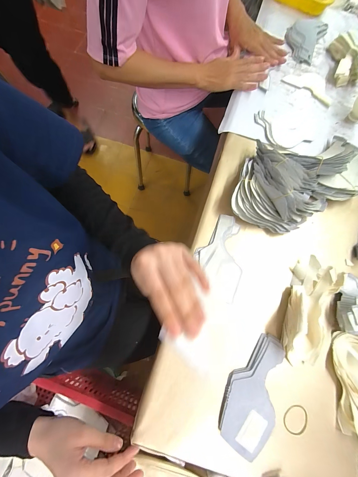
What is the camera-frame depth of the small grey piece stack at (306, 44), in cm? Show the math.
Edge pixels: (318, 19), (296, 62)
True size across the view ≈ 13.3 cm
Size in the image = √((318 - 296)² + (62 - 19)²) = 48 px
Focal length ≈ 210 px
Distance = focal length × true size / size in the image = 210 × 13.3 / 48 = 58.2 cm
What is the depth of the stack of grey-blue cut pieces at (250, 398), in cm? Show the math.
Edge pixels: (266, 334), (239, 455)
True size across the view ≈ 22.4 cm
Size in the image = √((266 - 239)² + (455 - 334)²) = 124 px
Distance = focal length × true size / size in the image = 210 × 22.4 / 124 = 37.9 cm
